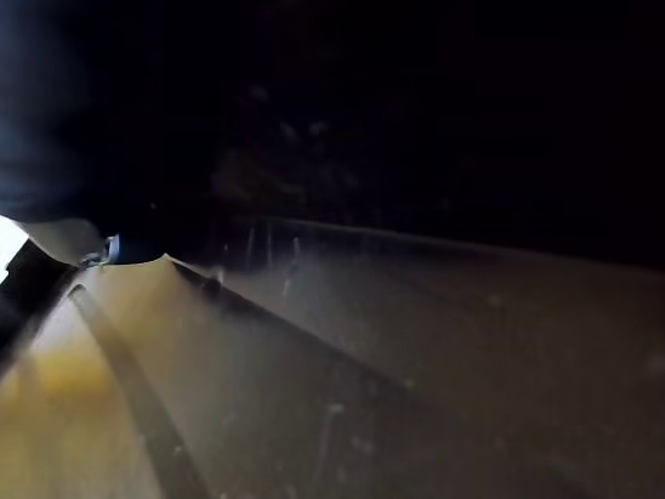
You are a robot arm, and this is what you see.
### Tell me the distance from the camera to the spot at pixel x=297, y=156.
67 millimetres

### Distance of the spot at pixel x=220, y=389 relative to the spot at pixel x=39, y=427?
66 millimetres

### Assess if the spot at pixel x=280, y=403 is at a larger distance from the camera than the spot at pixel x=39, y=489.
no

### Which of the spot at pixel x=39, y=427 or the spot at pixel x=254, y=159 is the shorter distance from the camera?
the spot at pixel x=254, y=159

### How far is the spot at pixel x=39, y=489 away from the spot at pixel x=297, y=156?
98 millimetres

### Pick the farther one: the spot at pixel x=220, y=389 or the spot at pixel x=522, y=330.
the spot at pixel x=220, y=389

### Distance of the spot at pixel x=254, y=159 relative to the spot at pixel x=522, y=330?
50 millimetres

